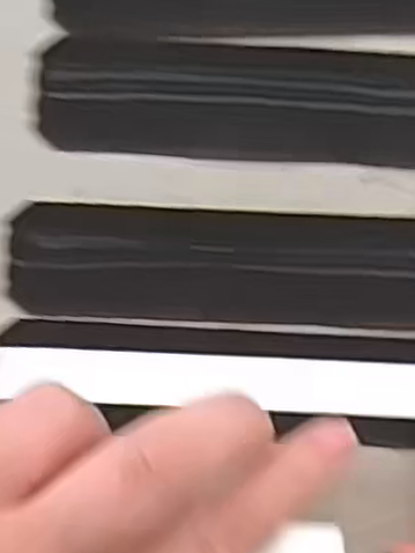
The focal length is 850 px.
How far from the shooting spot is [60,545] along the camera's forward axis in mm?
176

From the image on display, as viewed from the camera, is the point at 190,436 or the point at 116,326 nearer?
the point at 190,436

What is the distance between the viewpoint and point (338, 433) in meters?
0.22

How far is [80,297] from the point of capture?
0.25 metres

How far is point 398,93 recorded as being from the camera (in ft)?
0.83

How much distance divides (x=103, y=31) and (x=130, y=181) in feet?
0.14

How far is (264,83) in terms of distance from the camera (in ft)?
0.83

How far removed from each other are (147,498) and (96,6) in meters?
0.14

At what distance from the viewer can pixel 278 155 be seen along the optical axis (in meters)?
0.25

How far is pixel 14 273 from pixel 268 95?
9.0cm

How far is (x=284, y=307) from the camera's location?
0.807ft

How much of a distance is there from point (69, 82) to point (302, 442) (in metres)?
0.12

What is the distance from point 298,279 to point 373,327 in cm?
2.7

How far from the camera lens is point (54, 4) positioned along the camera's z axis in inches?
9.79

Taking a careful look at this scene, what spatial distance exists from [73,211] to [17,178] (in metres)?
0.02

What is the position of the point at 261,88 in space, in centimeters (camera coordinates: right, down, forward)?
(1.6, -5.5, 25.4)

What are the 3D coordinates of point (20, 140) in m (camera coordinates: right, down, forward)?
(-0.053, -0.038, 0.246)

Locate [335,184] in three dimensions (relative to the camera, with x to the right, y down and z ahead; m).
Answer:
(0.036, -0.026, 0.244)

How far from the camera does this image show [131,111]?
25.0 centimetres

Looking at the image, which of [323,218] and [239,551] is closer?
[239,551]
